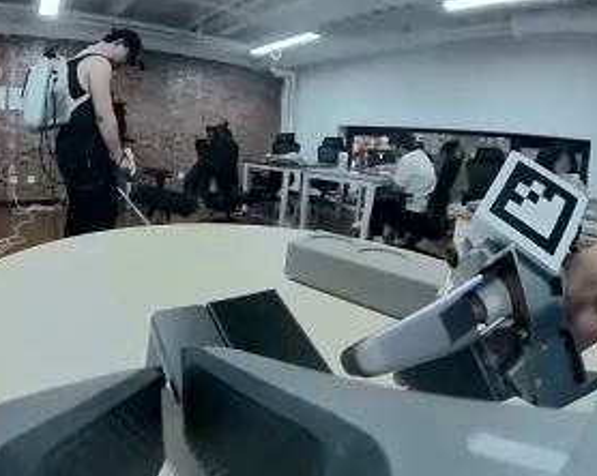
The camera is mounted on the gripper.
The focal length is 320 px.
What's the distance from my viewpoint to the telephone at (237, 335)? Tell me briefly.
Somewhere near 0.8 ft.
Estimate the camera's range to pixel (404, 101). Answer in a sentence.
Its depth is about 15.8 ft.
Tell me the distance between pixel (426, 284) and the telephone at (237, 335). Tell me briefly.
About 1.0 ft apart.
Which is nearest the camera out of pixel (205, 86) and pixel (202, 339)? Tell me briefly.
Should be pixel (202, 339).
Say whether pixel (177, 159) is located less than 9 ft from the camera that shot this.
No.
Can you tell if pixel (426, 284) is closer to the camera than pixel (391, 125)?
Yes.
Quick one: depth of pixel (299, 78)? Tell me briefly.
Maybe 18.4 ft.
